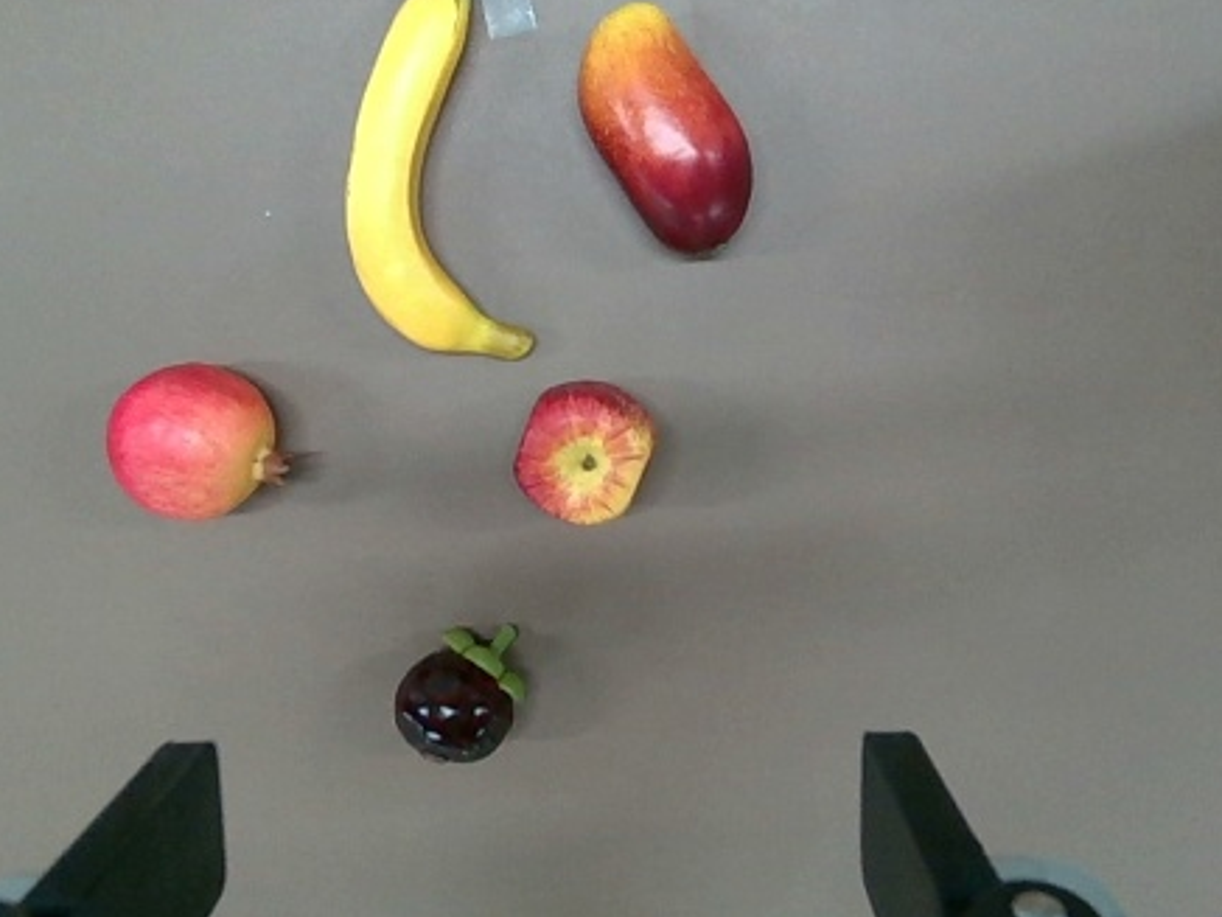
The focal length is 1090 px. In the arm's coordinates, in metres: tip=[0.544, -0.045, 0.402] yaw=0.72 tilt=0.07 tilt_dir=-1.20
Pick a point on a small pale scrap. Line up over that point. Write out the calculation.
Small pale scrap: pixel (511, 7)
Spot straight below the gripper: (616, 349)
Offset right in the picture ≈ -0.050 m
Offset up in the picture ≈ 0.174 m
Picture right, in the arm's axes = (cos(yaw), sin(yaw)) = (cos(0.72), sin(0.72)) = (0.752, 0.659)
Picture up, in the arm's axes = (-sin(yaw), cos(yaw)) = (-0.659, 0.752)
Move = offset right × picture right + offset up × picture up = -0.050 × (0.752, 0.659) + 0.174 × (-0.659, 0.752) = (-0.152, 0.098) m
New position = tip + move = (0.544, -0.045) + (-0.152, 0.098) = (0.392, 0.053) m
Length of the move = √((-0.152)² + 0.098²) = 0.181 m
Lined up to begin with (within 0.02 m)? 0.181 ≥ 0.02, so no
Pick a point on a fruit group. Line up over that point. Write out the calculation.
Fruit group: pixel (455, 708)
Spot straight below the gripper: (616, 349)
Offset right in the picture ≈ -0.084 m
Offset up in the picture ≈ -0.173 m
Picture right, in the arm's axes = (cos(yaw), sin(yaw)) = (cos(0.72), sin(0.72)) = (0.752, 0.659)
Picture up, in the arm's axes = (-sin(yaw), cos(yaw)) = (-0.659, 0.752)
Move = offset right × picture right + offset up × picture up = -0.084 × (0.752, 0.659) + (-0.173) × (-0.659, 0.752) = (0.051, -0.185) m
New position = tip + move = (0.544, -0.045) + (0.051, -0.185) = (0.595, -0.230) m
Length of the move = √(0.051² + (-0.185)²) = 0.192 m
Lined up to begin with (within 0.02 m)? 0.192 ≥ 0.02, so no
